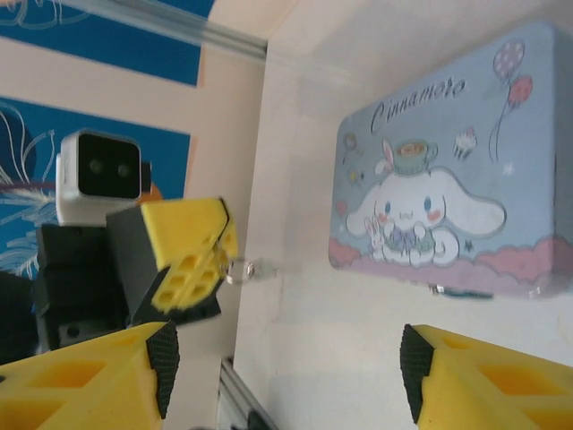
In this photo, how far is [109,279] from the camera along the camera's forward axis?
0.634 ft

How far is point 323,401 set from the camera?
0.412 m

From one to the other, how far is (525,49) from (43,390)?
213 mm

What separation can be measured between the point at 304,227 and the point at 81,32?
0.608 meters

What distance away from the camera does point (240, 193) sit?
0.813 metres

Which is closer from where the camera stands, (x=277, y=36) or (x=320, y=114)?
(x=320, y=114)

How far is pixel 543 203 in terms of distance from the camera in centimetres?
14.8

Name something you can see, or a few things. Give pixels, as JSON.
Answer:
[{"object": "key", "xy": [253, 267]}]

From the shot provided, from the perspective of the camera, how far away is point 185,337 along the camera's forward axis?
758 mm

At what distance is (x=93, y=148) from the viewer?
0.699 ft

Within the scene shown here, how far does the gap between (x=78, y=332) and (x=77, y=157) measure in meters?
0.099

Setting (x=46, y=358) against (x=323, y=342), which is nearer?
(x=46, y=358)

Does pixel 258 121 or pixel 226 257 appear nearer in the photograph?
pixel 226 257

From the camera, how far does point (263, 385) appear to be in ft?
1.891

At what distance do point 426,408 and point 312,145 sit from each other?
0.460m

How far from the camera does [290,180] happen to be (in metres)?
0.573

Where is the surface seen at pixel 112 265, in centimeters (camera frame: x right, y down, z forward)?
(-9.3, 2.7, 18.8)

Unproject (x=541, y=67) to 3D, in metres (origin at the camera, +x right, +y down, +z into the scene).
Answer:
(0.114, -0.065, 0.155)
